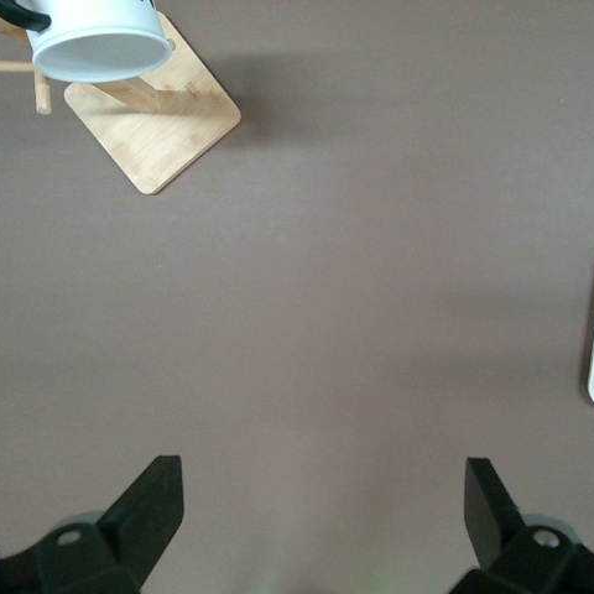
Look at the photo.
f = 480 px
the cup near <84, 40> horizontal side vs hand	Left
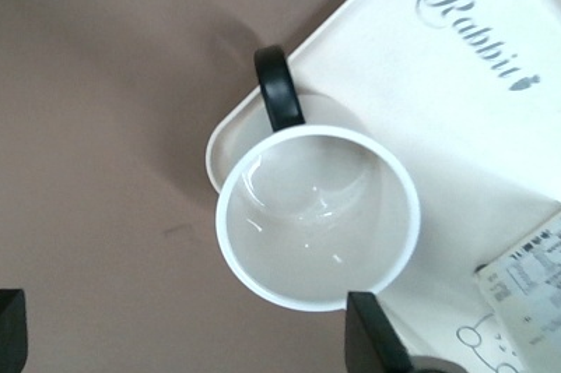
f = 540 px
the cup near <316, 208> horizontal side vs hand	Right
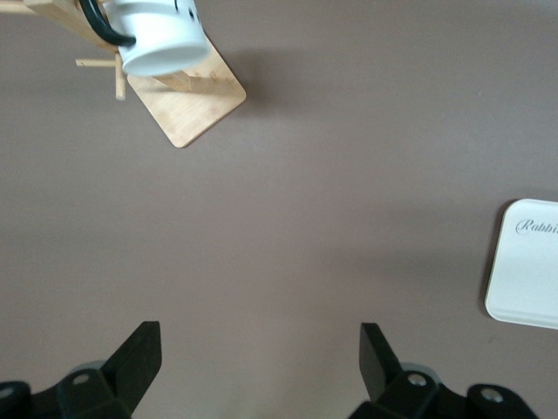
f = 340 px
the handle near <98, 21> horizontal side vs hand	Left
